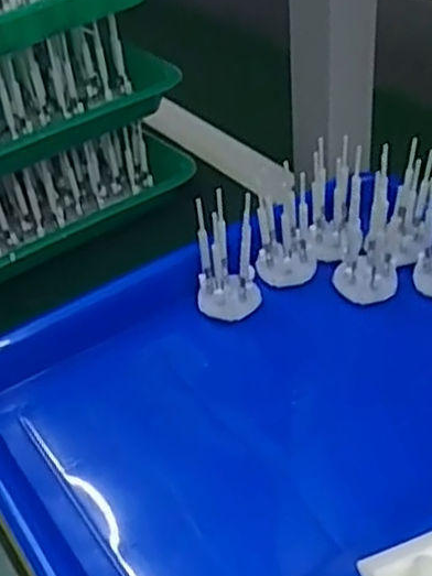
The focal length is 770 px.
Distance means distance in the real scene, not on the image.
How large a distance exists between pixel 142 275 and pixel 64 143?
0.137 m

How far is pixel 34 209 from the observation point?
57.1 cm

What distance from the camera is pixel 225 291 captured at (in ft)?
1.531

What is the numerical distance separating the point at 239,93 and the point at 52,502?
104.8cm

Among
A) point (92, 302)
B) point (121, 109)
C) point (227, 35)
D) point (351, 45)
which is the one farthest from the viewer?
point (227, 35)

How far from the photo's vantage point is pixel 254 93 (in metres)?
1.324

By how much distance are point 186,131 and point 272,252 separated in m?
0.255

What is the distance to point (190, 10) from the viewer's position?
1296mm

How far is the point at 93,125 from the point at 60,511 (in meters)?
0.287

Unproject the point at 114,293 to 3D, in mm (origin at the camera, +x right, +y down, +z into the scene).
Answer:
(-61, 4, 462)

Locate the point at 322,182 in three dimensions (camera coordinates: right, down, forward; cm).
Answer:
(6.8, -6.8, 49.8)

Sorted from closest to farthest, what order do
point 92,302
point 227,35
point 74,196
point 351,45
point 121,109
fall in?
point 92,302 < point 351,45 < point 121,109 < point 74,196 < point 227,35

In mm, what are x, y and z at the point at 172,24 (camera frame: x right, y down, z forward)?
(-71, -430, 1286)

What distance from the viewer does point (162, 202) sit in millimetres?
607

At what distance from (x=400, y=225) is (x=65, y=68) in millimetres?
263

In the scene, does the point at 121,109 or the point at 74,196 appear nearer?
the point at 121,109

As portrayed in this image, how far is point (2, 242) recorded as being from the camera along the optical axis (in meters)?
0.577

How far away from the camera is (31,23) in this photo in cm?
48.6

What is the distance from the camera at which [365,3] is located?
1.614 feet

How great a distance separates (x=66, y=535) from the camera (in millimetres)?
365

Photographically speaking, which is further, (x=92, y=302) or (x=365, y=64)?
(x=365, y=64)

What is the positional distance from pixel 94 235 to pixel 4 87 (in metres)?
0.121
